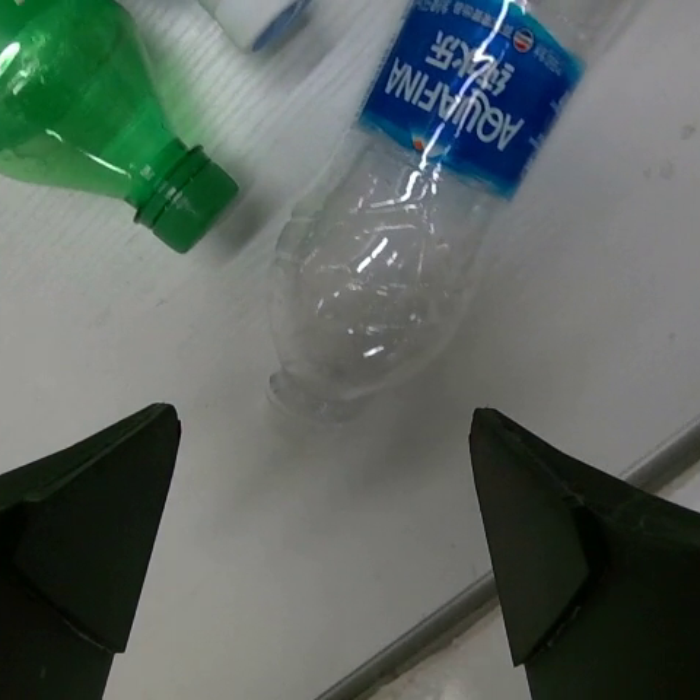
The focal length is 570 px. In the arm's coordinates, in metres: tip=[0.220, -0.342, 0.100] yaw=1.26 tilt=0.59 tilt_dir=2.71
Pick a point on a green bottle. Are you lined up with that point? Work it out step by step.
Green bottle: at (38, 83)
Where the gripper would land: (312, 334)
Error right in the image ≈ -0.072 m
Error up in the image ≈ 0.085 m
Image right, in the arm's axes = (cos(yaw), sin(yaw)) = (cos(1.26), sin(1.26)) = (0.306, 0.952)
Image up, in the arm's axes = (-sin(yaw), cos(yaw)) = (-0.952, 0.306)
Move = error right × image right + error up × image up = -0.072 × (0.306, 0.952) + 0.085 × (-0.952, 0.306) = (-0.103, -0.043) m
New position = tip + move = (0.220, -0.342) + (-0.103, -0.043) = (0.117, -0.385) m
Length of the move = √((-0.103)² + (-0.043)²) = 0.112 m
Lined up (within 0.02 m)? 0.112 ≥ 0.02, so no
